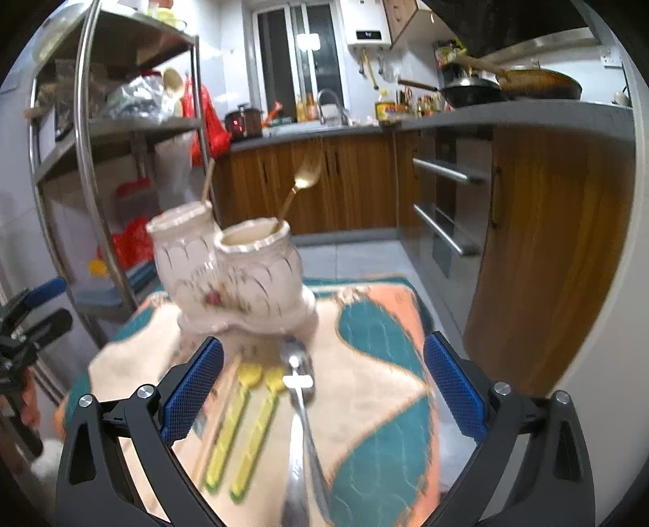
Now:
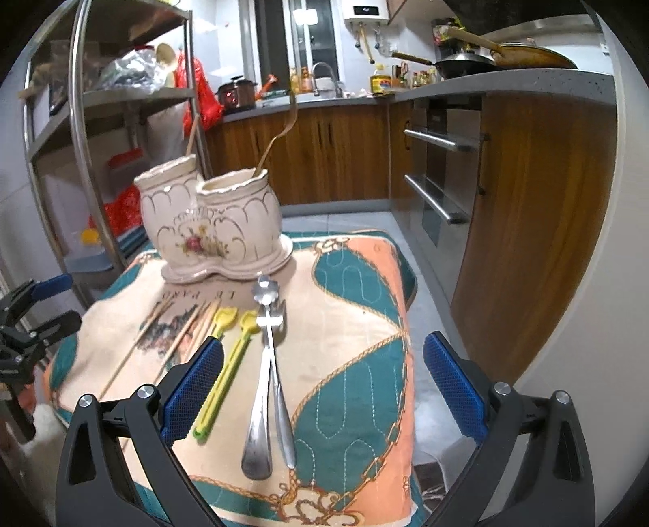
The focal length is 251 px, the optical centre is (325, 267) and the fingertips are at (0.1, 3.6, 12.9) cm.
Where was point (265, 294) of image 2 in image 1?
[291, 355]
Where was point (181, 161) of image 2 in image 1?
[197, 212]
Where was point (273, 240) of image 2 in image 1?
[296, 296]
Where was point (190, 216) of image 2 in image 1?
[209, 271]
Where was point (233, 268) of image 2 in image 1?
[255, 324]
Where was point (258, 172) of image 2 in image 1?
[280, 225]
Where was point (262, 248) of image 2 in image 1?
[285, 305]
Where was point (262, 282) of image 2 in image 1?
[289, 342]
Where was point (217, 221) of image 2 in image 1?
[239, 279]
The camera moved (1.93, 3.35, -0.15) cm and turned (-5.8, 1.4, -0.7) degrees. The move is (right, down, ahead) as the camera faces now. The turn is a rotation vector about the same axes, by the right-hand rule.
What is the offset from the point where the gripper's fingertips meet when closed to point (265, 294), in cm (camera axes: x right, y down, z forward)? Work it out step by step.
Match in image 1: (291, 355)
Lens distortion: too large to triangulate
Depth by eye: about 22.9 cm
Right of the camera = (x - centre x) * depth / focal length = (265 - 325) * 22.9 / 251 = -5.5 cm
Down from the camera = (y - centre y) * depth / focal length = (294 - 267) * 22.9 / 251 = 2.5 cm
From the fingertips = (right, down, depth) - fingertips = (-5.5, 2.5, 22.9) - (0.1, 3.6, 12.9) = (-5.6, -1.1, 10.0) cm
Is that point where the fingertips would close? no
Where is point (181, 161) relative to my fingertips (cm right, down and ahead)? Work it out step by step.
Match in image 1: (197, 212)
Lens distortion: too large to triangulate
Depth by eye: about 21.9 cm
Right of the camera: about -15.4 cm
Down from the camera: about -11.4 cm
From the fingertips = (right, down, depth) - fingertips = (-15.4, -11.4, 21.9) - (0.1, 3.6, 12.9) = (-15.5, -15.0, 9.0) cm
Is that point where the fingertips would close? no
